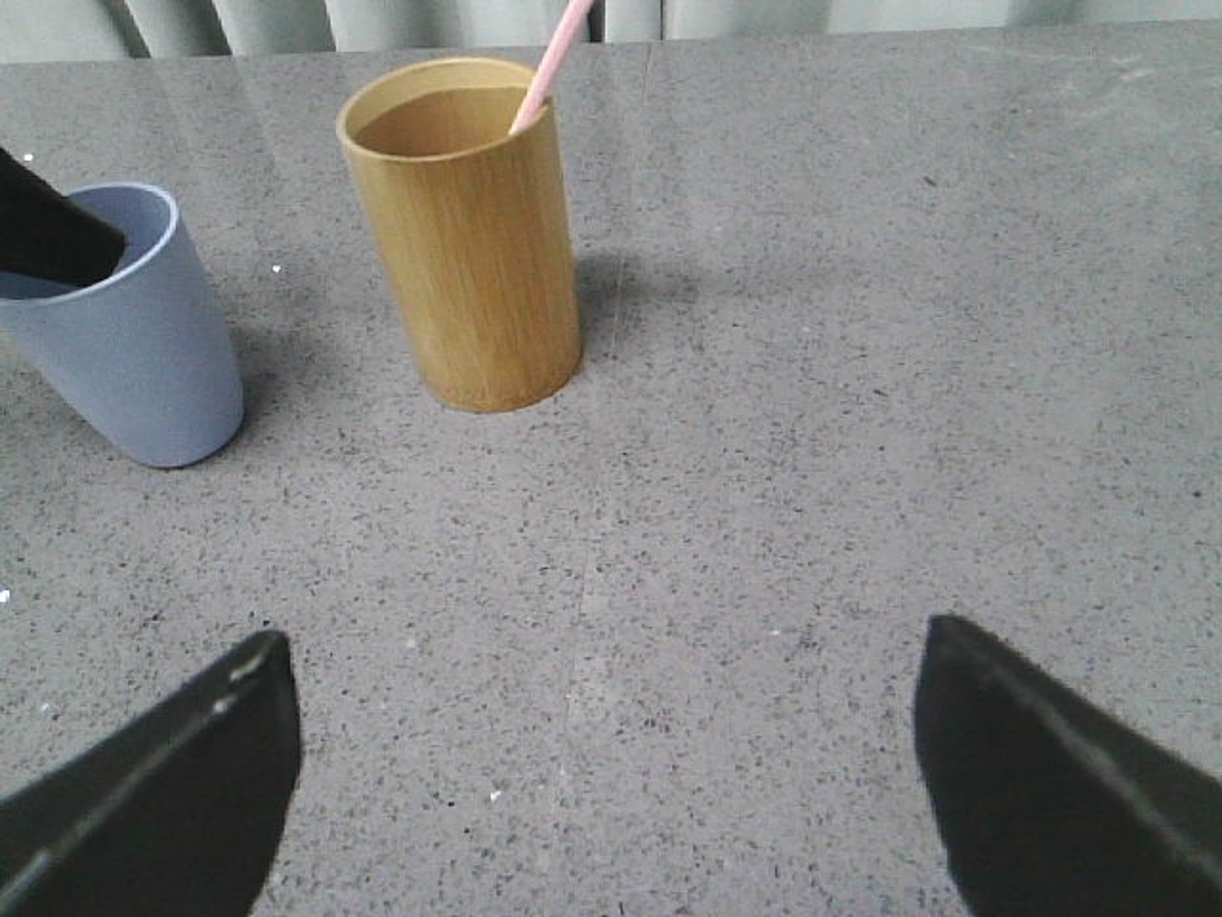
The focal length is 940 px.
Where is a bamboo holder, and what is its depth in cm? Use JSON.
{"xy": [461, 195], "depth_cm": 34.2}
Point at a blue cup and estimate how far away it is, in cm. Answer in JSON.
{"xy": [134, 348], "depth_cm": 36.0}
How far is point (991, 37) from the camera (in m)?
0.638
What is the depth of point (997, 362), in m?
0.425
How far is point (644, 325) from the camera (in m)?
0.462
